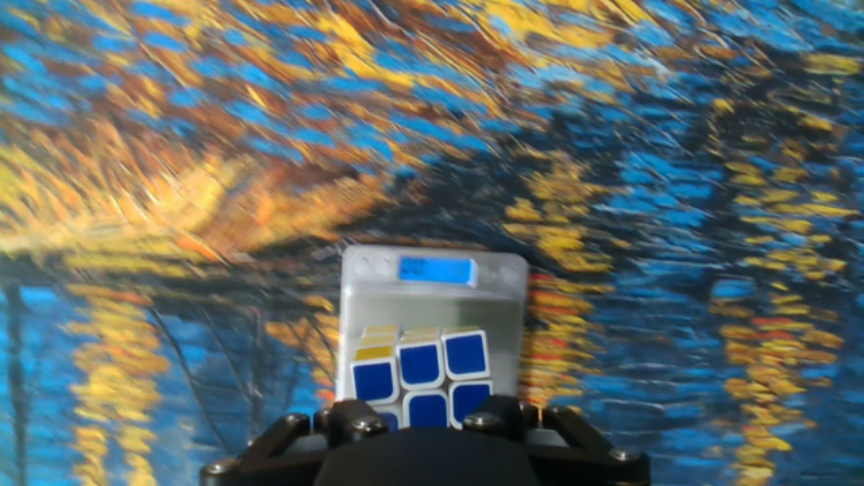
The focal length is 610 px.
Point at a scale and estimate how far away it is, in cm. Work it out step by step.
Pixel: (419, 289)
Opposite edges: (340, 321), (522, 332)
Size in pixels = √((522 − 340)² + (332 − 321)²) = 182 px
Actual size ≈ 10.5 cm
Depth = focal length × actual size / size in pixels = 610 × 10.5 / 182 = 35.2 cm
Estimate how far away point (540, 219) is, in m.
0.36
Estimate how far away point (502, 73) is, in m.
0.34
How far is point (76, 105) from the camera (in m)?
0.34
